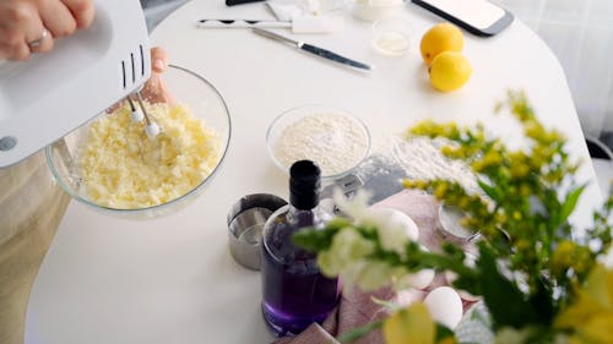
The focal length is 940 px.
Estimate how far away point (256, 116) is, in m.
1.336
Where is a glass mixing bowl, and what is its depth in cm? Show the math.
Location: (185, 96)
Opposite edges: (60, 186), (224, 103)
Size in pixels = √((224 − 60)² + (186 − 103)²) = 184 px
Real size ≈ 25.4 cm
Depth = focal length × real size / size in pixels = 940 × 25.4 / 184 = 129.8 cm
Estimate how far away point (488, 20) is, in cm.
145.5
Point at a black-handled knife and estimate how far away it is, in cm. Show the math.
Location: (313, 49)
Opposite edges: (251, 28), (369, 69)
Size in pixels = √((369 − 251)² + (69 − 28)²) = 125 px
Real size ≈ 18.7 cm
Depth = focal length × real size / size in pixels = 940 × 18.7 / 125 = 140.6 cm
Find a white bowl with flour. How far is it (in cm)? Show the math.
Location: (319, 140)
Opposite edges: (266, 134), (369, 145)
Size in pixels = √((369 − 266)² + (145 − 134)²) = 104 px
Real size ≈ 14.3 cm
Depth = focal length × real size / size in pixels = 940 × 14.3 / 104 = 129.2 cm
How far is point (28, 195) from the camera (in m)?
1.378
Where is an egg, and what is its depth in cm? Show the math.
Location: (400, 220)
Opposite edges: (376, 208), (418, 234)
Size in pixels = √((418 − 376)² + (234 − 208)²) = 49 px
Real size ≈ 6.0 cm
Depth = focal length × real size / size in pixels = 940 × 6.0 / 49 = 115.1 cm
